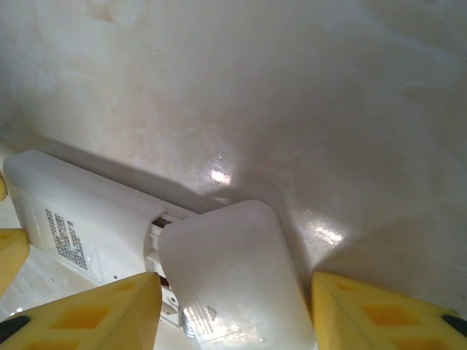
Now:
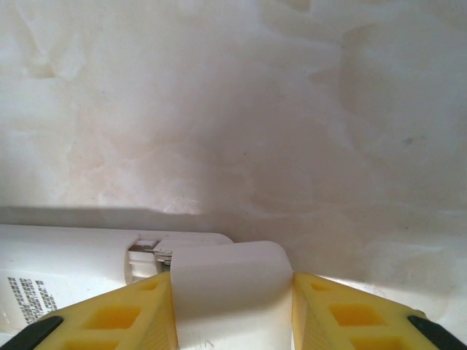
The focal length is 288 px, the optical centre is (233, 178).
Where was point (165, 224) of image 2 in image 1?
[194, 203]
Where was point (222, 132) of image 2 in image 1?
[277, 128]
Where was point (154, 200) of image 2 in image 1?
[188, 177]
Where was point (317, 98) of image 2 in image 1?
[405, 121]
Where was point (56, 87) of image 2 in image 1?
[111, 33]
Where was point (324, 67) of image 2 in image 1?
[429, 84]
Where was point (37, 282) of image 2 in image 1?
[68, 222]
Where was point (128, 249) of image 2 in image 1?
[151, 222]
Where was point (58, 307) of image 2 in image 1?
[82, 249]
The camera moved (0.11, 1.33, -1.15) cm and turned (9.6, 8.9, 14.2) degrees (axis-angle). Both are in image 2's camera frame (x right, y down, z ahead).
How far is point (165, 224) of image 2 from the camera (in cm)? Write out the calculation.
Match in image 1: (194, 203)
Lens distortion: small
Without the rotation = (194, 203) rotated by (-9.6, -8.9, -14.2) degrees = (160, 269)
Disparity in y = 269 - 224 = 45 px
Pixels from centre = 269 - 178 = 91 px
Depth = (focal length * move down - pixels from centre * move ahead) / disparity = (288 * 1.33 - 91 * (-1.15)) / 45 = (383.04 - (-104.65)) / 45 = 487.69 / 45 = 10.8 cm
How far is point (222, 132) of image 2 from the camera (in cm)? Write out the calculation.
Match in image 1: (277, 128)
Lens distortion: small
Without the rotation = (277, 128) rotated by (-9.6, -8.9, -14.2) degrees = (225, 173)
Disparity in y = 173 - 132 = 41 px
Pixels from centre = 173 - 178 = -5 px
Depth = (focal length * move down - pixels from centre * move ahead) / disparity = (288 * 1.33 - (-5) * (-1.15)) / 41 = (383.04 - 5.75) / 41 = 377.29 / 41 = 9.2 cm
